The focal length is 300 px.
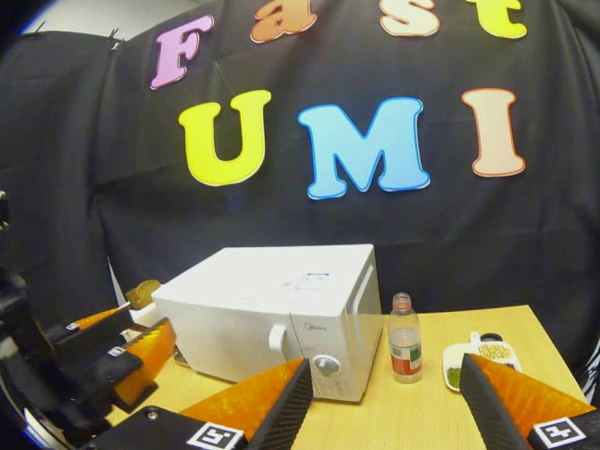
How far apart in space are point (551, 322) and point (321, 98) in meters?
1.088

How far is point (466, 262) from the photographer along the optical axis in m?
0.757

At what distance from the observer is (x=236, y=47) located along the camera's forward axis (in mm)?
825

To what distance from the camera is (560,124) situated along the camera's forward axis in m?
0.558

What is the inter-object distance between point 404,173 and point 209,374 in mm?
764

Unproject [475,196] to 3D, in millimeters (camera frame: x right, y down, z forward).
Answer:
(481, -97, 717)

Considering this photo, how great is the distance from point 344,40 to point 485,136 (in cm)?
53.9

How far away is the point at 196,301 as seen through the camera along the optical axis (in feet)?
1.616

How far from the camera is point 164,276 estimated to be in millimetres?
1020

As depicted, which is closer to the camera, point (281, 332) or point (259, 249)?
point (281, 332)

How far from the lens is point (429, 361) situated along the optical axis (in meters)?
0.515

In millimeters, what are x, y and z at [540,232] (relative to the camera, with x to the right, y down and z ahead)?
(690, 18, 654)

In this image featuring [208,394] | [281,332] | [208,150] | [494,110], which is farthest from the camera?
[208,150]

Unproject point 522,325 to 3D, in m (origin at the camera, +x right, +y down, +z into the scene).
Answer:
(0.518, 0.278, 0.522)

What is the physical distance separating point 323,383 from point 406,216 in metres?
0.558

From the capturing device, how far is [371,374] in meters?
0.523

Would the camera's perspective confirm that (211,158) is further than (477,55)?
Yes

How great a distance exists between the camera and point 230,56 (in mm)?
835

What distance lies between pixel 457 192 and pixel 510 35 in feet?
2.088

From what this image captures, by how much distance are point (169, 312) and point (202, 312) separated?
0.099 m

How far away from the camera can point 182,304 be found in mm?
502

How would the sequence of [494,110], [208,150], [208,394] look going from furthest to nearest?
[208,150], [494,110], [208,394]

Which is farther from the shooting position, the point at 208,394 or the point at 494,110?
the point at 494,110
